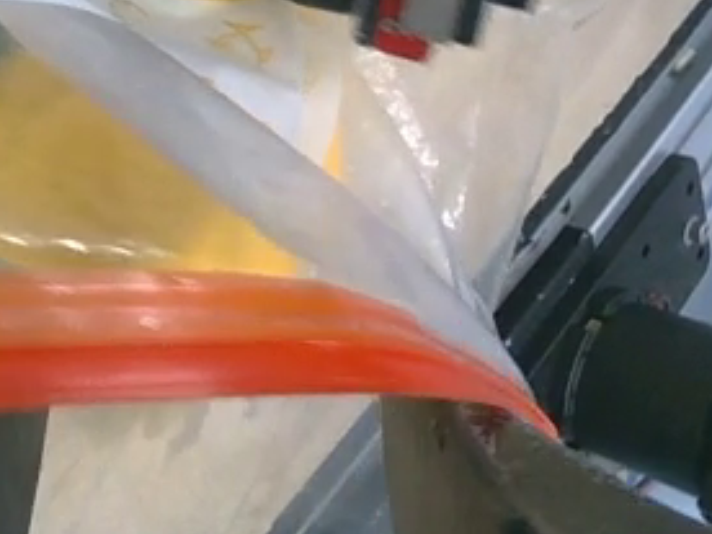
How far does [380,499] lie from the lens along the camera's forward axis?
355 mm

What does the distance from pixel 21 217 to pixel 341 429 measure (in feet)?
0.501

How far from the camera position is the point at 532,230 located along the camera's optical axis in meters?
0.385

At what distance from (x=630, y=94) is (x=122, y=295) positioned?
35.7 cm

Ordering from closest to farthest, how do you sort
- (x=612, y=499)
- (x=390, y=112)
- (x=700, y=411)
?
(x=612, y=499) < (x=390, y=112) < (x=700, y=411)

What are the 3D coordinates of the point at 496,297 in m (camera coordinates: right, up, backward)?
(0.051, -0.011, -0.378)

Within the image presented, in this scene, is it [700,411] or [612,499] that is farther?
[700,411]

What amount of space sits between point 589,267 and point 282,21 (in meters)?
0.251

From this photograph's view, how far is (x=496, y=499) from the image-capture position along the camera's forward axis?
0.087 m

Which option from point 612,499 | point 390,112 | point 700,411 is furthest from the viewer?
point 700,411

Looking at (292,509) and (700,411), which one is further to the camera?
(700,411)

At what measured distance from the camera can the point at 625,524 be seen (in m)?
0.081

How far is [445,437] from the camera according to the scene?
0.106m

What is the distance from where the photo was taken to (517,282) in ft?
1.273

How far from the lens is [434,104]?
0.316m

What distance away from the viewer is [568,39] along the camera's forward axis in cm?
36.6

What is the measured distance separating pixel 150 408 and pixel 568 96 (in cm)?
20.3

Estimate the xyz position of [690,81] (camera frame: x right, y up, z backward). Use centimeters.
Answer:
(14.6, 8.2, -44.7)

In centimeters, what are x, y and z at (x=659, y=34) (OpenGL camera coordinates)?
(12.5, 9.6, -41.9)

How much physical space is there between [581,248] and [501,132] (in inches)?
2.96

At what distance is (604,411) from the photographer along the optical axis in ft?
1.265

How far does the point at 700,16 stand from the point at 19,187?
0.341m

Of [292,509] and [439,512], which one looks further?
[292,509]
